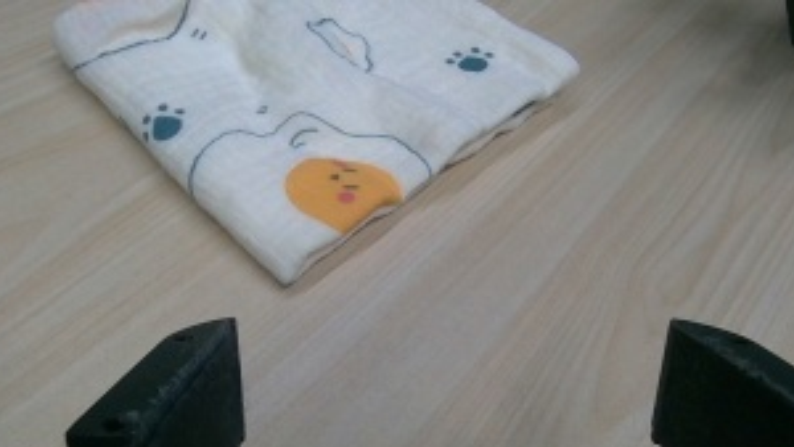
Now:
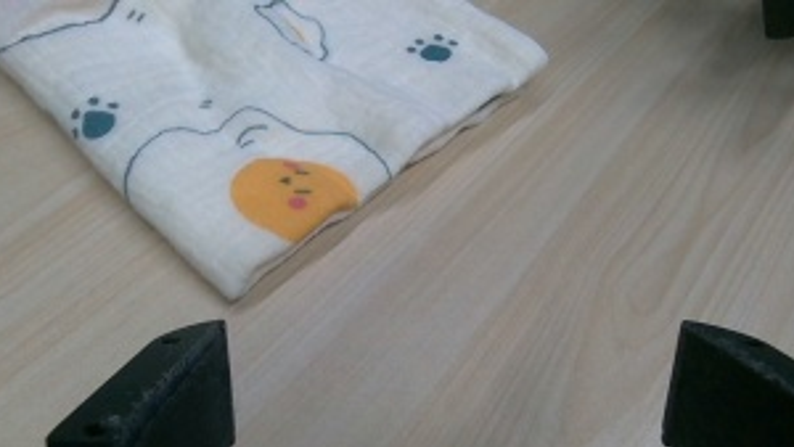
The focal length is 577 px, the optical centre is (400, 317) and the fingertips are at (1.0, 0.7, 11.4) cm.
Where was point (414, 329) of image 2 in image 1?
[454, 313]
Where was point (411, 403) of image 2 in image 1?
[451, 380]
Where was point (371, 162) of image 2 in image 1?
[414, 162]
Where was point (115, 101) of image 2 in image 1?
[181, 108]
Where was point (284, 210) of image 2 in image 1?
[334, 203]
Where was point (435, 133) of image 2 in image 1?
[473, 136]
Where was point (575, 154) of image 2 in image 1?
[607, 157]
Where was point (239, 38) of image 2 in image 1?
[293, 51]
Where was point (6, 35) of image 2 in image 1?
[86, 52]
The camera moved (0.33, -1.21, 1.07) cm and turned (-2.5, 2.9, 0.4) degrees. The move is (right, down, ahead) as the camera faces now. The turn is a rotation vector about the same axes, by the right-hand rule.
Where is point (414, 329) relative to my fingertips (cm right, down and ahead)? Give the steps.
Same point in image 1: (454, 313)
Lens distortion: small
Corrected for the turn = (454, 313) rotated by (2.5, -2.9, -0.4) degrees = (425, 288)
Disparity in y = 288 − 329 = -41 px
Pixels from centre = 288 − 317 = -29 px
Depth = (focal length × move down − pixels from centre × move ahead) ÷ disparity = (577 × (-1.21) − (-29) × 1.07) ÷ (-41) = (-698.17 − (-31.03)) ÷ (-41) = -667.14 ÷ (-41) = 16.3 cm
Right of the camera = (x − centre x) × depth ÷ focal length = (414 − 400) × 16.3 ÷ 577 = 0.4 cm
Down from the camera = (y − centre y) × depth ÷ focal length = (329 − 317) × 16.3 ÷ 577 = 0.3 cm
From the fingertips = (right, down, depth) − fingertips = (0.4, 0.3, 16.3) − (1.0, 0.7, 11.4) = (-0.6, -0.4, 4.9) cm
Between the fingers? no
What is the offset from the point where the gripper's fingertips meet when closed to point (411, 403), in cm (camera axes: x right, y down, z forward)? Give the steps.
Same point in image 1: (451, 380)
Lens distortion: small
Corrected for the turn = (451, 380) rotated by (2.5, -2.9, -0.4) degrees = (422, 354)
Disparity in y = 354 − 403 = -49 px
Pixels from centre = 354 − 317 = 37 px
Depth = (focal length × move down − pixels from centre × move ahead) ÷ disparity = (577 × (-1.21) − 37 × 1.07) ÷ (-49) = (-698.17 − 39.59) ÷ (-49) = -737.76 ÷ (-49) = 15.1 cm
Right of the camera = (x − centre x) × depth ÷ focal length = (411 − 400) × 15.1 ÷ 577 = 0.3 cm
Down from the camera = (y − centre y) × depth ÷ focal length = (403 − 317) × 15.1 ÷ 577 = 2.3 cm
From the fingertips = (right, down, depth) − fingertips = (0.3, 2.3, 15.1) − (1.0, 0.7, 11.4) = (-0.7, 1.6, 3.7) cm
Between the fingers? no
